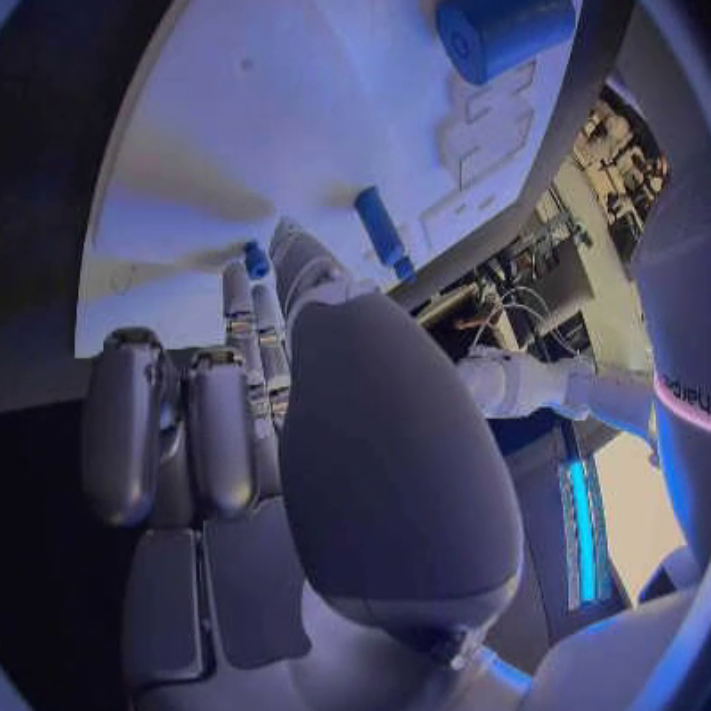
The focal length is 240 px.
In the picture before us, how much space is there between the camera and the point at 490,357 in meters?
0.396

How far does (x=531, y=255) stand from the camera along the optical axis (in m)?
1.244

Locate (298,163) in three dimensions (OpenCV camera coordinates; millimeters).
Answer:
(-27, -79, 104)

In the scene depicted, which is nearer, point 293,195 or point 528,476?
point 293,195

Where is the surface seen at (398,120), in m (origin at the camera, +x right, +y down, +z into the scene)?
(0.027, -0.104, 0.108)

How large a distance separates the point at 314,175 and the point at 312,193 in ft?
0.042

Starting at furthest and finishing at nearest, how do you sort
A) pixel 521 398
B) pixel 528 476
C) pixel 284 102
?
pixel 528 476
pixel 521 398
pixel 284 102

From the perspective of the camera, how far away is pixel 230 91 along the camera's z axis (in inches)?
2.29

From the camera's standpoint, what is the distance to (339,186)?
13.5cm

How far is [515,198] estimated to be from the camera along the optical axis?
30.3 cm

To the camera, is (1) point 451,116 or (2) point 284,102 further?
(1) point 451,116

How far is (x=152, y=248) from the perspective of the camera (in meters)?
0.090

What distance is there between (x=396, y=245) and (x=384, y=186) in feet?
0.178

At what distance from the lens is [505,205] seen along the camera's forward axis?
0.999 ft

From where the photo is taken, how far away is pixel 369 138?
11.2cm

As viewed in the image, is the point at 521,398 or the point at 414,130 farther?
the point at 521,398

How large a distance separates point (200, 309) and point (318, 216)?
0.108 metres

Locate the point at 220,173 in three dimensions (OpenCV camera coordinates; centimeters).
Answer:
(-5.9, -6.6, 8.4)

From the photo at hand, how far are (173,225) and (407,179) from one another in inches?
6.13

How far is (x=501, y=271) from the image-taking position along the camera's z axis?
770mm

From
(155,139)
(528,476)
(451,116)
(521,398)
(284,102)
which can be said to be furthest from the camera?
(528,476)

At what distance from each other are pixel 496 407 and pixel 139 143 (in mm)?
489

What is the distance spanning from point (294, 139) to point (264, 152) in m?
0.015
